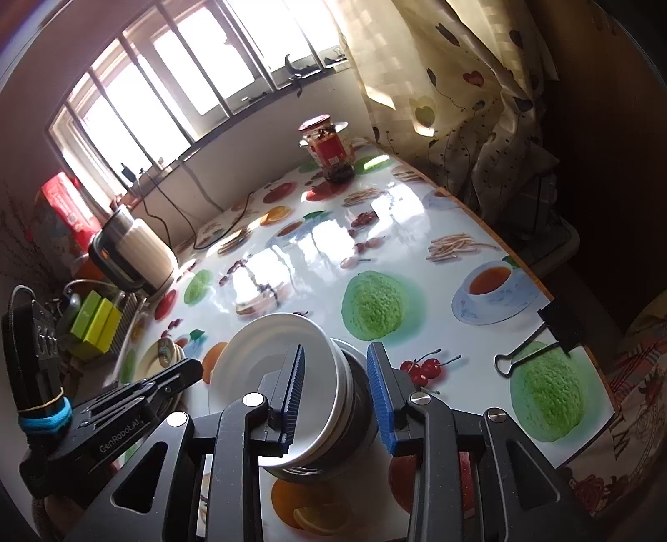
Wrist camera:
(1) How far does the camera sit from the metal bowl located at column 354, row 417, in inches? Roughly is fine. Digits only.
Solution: 6
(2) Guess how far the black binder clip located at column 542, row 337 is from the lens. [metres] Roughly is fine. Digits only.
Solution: 0.17
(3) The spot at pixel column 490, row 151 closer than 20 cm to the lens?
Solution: No.
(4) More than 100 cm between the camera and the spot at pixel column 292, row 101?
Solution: No.
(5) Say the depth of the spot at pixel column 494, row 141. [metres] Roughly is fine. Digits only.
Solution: 0.39
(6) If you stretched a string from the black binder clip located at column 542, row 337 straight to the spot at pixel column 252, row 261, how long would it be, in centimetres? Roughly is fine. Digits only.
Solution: 43
